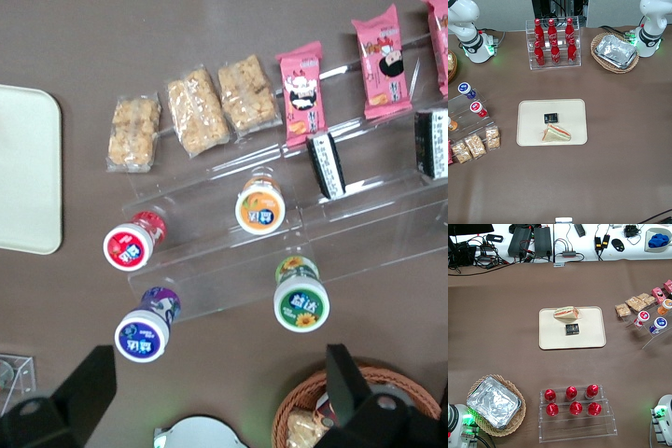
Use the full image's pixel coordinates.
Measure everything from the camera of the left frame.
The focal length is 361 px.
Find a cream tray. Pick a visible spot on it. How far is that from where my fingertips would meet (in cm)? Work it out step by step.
Where the fingertips would meet: pixel (224, 348), depth ≈ 15.5 cm
Cream tray: pixel (14, 178), depth ≈ 58.7 cm
Forward = object depth − fingertip depth = 58.7 − 15.5 = 43.2 cm
Right of the fingertips ≈ -37.2 cm
Down from the fingertips ≈ -12.9 cm
Distance = √(forward² + right² + down²) = √(43.2² + (-37.2)² + (-12.9)²) = 58.5 cm
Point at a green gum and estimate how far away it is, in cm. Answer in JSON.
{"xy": [302, 303], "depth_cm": 35.5}
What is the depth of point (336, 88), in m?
0.513
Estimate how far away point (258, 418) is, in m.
0.678
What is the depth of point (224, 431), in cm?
67.2
